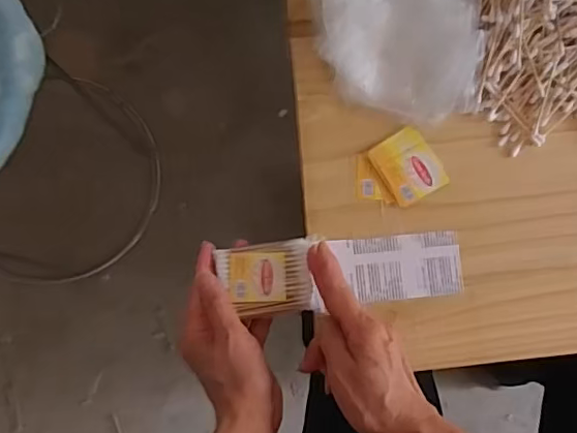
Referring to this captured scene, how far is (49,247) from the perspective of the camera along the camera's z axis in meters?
0.95

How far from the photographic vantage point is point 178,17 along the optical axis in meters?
1.00

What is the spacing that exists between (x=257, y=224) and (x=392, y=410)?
26.14 inches

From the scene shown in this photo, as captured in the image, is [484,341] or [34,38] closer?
[484,341]

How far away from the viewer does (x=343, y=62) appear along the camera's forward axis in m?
0.48

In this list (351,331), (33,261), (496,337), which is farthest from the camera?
(33,261)

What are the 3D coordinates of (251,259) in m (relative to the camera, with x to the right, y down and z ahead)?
(-0.026, 0.035, 0.460)

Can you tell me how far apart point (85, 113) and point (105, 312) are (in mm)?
310

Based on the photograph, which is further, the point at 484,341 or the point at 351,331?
the point at 484,341

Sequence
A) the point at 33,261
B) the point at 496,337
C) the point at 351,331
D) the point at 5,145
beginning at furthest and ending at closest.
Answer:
the point at 33,261 > the point at 5,145 > the point at 496,337 > the point at 351,331

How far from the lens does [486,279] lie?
461mm

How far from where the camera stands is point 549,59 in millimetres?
481

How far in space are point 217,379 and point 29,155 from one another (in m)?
0.66

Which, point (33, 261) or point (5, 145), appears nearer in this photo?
point (5, 145)

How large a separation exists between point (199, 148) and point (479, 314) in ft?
2.13

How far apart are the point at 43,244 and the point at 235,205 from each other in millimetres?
299

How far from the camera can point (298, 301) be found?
0.45 meters

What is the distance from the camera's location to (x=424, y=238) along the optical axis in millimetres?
469

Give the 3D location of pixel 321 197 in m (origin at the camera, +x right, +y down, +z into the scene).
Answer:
(0.030, -0.014, 0.477)

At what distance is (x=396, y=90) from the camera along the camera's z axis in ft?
1.57

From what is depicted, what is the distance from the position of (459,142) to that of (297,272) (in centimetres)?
17.7

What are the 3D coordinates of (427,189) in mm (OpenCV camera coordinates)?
(117, -21, 471)

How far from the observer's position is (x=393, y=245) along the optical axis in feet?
1.54
